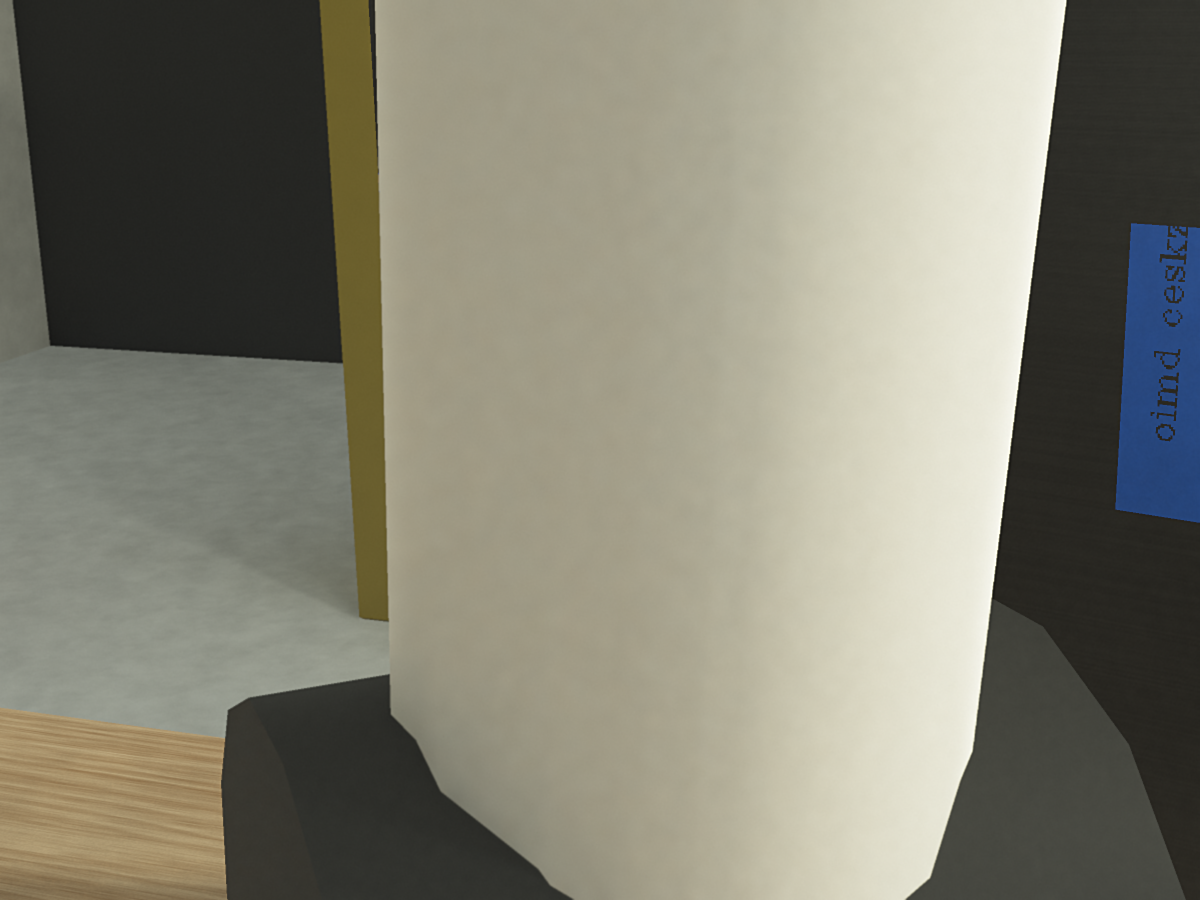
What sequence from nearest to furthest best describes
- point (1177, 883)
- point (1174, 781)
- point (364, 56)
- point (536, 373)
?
point (536, 373) < point (1177, 883) < point (1174, 781) < point (364, 56)

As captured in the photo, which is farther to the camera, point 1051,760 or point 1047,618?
point 1047,618

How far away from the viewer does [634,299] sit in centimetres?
15.0

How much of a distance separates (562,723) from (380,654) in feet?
8.159

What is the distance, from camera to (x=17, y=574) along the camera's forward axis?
2.996 metres

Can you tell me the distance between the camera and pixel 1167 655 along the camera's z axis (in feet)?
1.022

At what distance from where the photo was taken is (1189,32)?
0.935ft

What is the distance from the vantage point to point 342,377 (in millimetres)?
4309

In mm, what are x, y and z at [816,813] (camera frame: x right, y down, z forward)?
(20, 34, 171)

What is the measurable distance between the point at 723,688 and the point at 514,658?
2.0 cm

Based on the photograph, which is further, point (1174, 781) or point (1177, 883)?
point (1174, 781)

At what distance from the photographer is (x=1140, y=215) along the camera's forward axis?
296 mm

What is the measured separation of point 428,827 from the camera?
17.7 cm

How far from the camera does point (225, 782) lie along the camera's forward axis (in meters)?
0.225

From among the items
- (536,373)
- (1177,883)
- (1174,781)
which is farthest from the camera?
(1174,781)

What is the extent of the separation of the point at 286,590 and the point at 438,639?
276.6 centimetres

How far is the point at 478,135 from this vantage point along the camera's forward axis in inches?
5.98

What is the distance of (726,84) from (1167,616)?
0.649 ft

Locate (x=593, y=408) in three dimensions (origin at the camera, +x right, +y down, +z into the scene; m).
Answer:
(-0.001, -0.004, 0.155)

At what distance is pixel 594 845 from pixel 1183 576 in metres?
0.168

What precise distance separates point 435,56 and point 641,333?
0.029 metres

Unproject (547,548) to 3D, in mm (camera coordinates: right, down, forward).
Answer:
(-5, 9, 162)

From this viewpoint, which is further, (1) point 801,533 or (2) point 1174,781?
(2) point 1174,781
